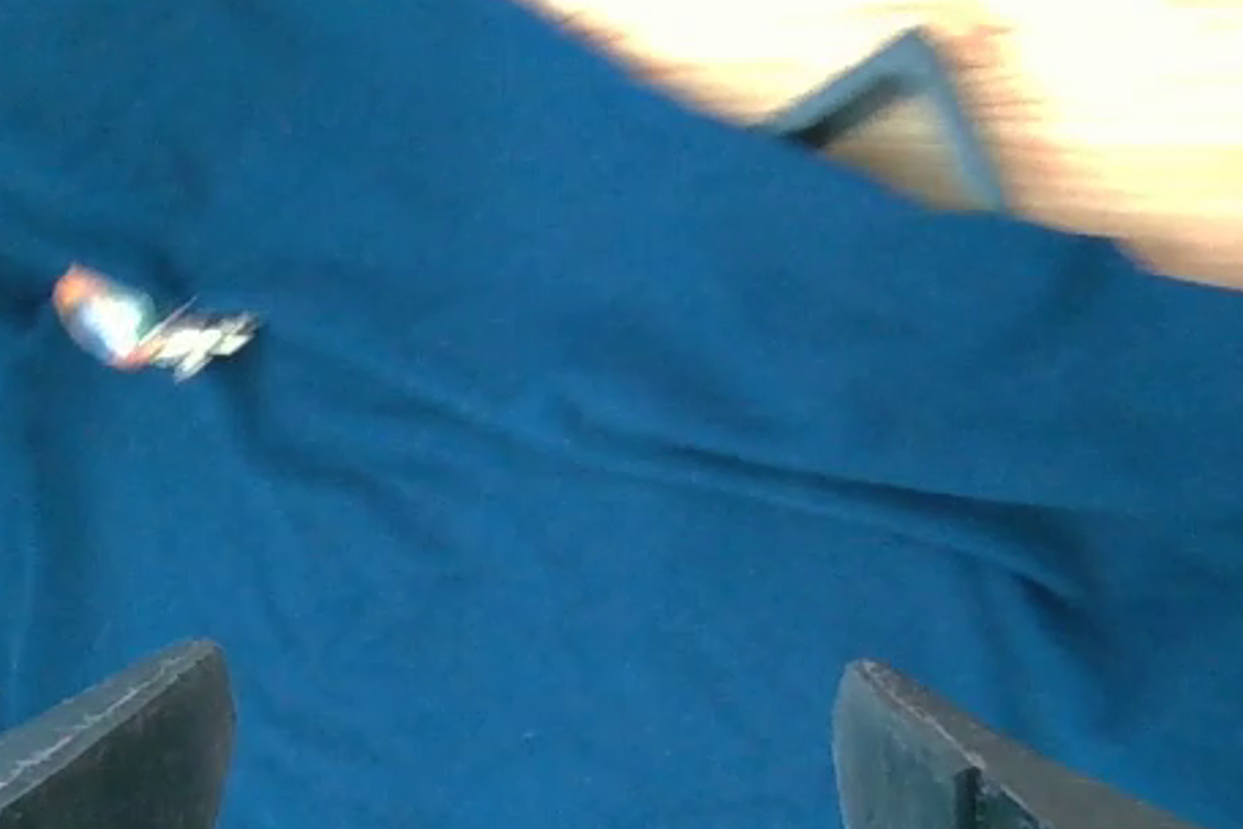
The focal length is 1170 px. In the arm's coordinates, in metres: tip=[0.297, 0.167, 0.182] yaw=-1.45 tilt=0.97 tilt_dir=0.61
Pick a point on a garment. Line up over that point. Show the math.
Garment: at (677, 426)
Spot straight below the gripper: (932, 568)
Offset right in the image ≈ -0.061 m
Offset up in the image ≈ 0.035 m
Image right, in the arm's axes = (cos(yaw), sin(yaw)) = (cos(-1.45), sin(-1.45)) = (0.121, -0.993)
Image up, in the arm's axes = (-sin(yaw), cos(yaw)) = (0.993, 0.121)
Move = offset right × image right + offset up × image up = -0.061 × (0.121, -0.993) + 0.035 × (0.993, 0.121) = (0.027, 0.065) m
New position = tip + move = (0.297, 0.167) + (0.027, 0.065) = (0.324, 0.232) m
Distance to move = √(0.027² + 0.065²) = 0.070 m
Lined up before the move (within 0.02 m)? 0.070 ≥ 0.02, so no
